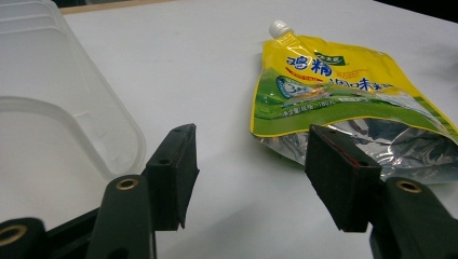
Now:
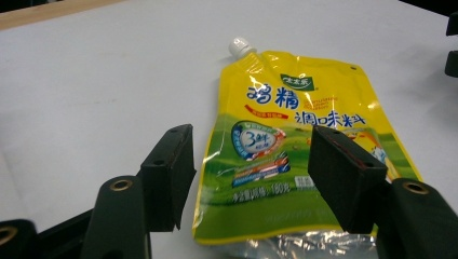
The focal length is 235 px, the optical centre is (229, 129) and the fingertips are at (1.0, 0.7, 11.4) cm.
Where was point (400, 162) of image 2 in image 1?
[431, 113]
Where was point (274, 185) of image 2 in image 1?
[320, 102]
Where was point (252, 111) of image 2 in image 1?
[291, 72]
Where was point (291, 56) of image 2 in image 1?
[322, 41]
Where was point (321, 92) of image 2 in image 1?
[352, 66]
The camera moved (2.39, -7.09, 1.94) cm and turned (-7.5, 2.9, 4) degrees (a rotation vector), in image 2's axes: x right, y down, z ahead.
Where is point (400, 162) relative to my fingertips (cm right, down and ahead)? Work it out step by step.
Same point in image 1: (431, 113)
Lens distortion: small
Corrected for the turn = (431, 113) rotated by (7.5, -2.9, -4) degrees = (412, 69)
Parallax in y = 69 − 162 = -93 px
Pixels from centre = 69 − 129 = -60 px
Depth = (focal length × move down − pixels from centre × move ahead) ÷ parallax = (235 × (-7.09) − (-60) × 1.94) ÷ (-93) = (-1666.15 − (-116.4)) ÷ (-93) = -1549.75 ÷ (-93) = 16.7 cm
Right of the camera ≈ 12.3 cm
Down from the camera ≈ 2.3 cm
Offset = (right, down, depth) − fingertips = (12.3, 2.3, 16.7) − (1.0, 0.7, 11.4) = (11.3, 1.6, 5.3) cm
Between the fingers? no
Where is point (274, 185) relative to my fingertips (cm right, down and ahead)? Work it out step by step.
Same point in image 1: (320, 102)
Lens distortion: small
Corrected for the turn = (320, 102) rotated by (7.5, -2.9, -4) degrees = (306, 65)
Parallax in y = 65 − 185 = -120 px
Pixels from centre = 65 − 129 = -64 px
Depth = (focal length × move down − pixels from centre × move ahead) ÷ parallax = (235 × (-7.09) − (-64) × 1.94) ÷ (-120) = (-1666.15 − (-124.16)) ÷ (-120) = -1541.99 ÷ (-120) = 12.8 cm
Right of the camera = (x − centre x) × depth ÷ focal length = (274 − 229) × 12.8 ÷ 235 = 2.5 cm
Down from the camera = (y − centre y) × depth ÷ focal length = (185 − 129) × 12.8 ÷ 235 = 3.1 cm
Offset = (right, down, depth) − fingertips = (2.5, 3.1, 12.8) − (1.0, 0.7, 11.4) = (1.5, 2.4, 1.4) cm
Between the fingers? no
